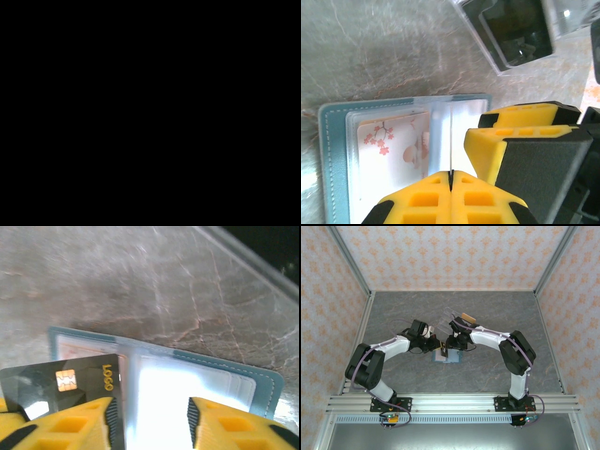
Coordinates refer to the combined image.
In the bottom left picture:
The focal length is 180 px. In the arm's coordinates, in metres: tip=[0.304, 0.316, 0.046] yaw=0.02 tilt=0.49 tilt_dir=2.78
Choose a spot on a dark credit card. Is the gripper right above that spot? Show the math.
Dark credit card: at (56, 382)
Going straight down, the gripper lands at: (167, 385)
Error right in the picture ≈ -0.045 m
Error up in the picture ≈ 0.012 m
Picture right, in the arm's axes = (cos(yaw), sin(yaw)) = (cos(0.02), sin(0.02)) = (1.000, 0.020)
Picture up, in the arm's axes = (-sin(yaw), cos(yaw)) = (-0.020, 1.000)
Move = error right × picture right + error up × picture up = -0.045 × (1.000, 0.020) + 0.012 × (-0.020, 1.000) = (-0.045, 0.011) m
Goal = tip + move = (0.304, 0.316) + (-0.045, 0.011) = (0.259, 0.327) m
Length of the move = √((-0.045)² + 0.011²) = 0.046 m
Lined up (within 0.02 m)? 0.046 ≥ 0.02, so no
